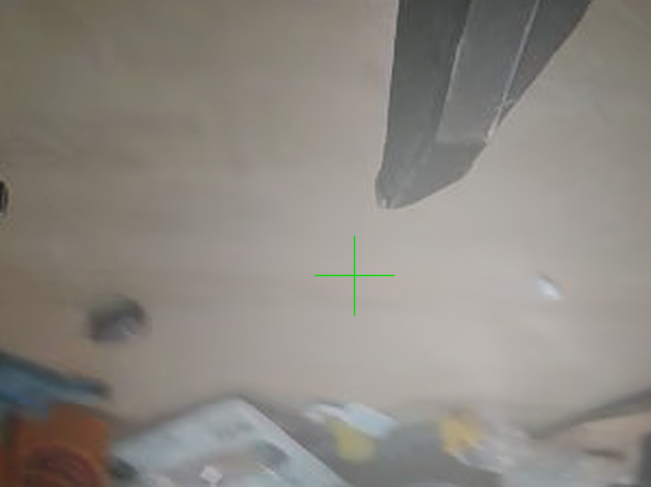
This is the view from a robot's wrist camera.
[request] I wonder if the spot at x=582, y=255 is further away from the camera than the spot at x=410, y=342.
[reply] no
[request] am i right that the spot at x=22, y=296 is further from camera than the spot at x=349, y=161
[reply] yes
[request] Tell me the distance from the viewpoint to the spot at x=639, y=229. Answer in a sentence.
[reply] That's 35.7 centimeters.
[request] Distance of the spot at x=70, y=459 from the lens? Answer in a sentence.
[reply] The camera is 50.4 centimeters from the spot at x=70, y=459.
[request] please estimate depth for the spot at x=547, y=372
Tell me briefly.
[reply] 47.8 centimeters.
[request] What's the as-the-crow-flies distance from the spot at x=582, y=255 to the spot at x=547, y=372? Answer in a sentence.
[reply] My estimate is 12.4 centimeters.
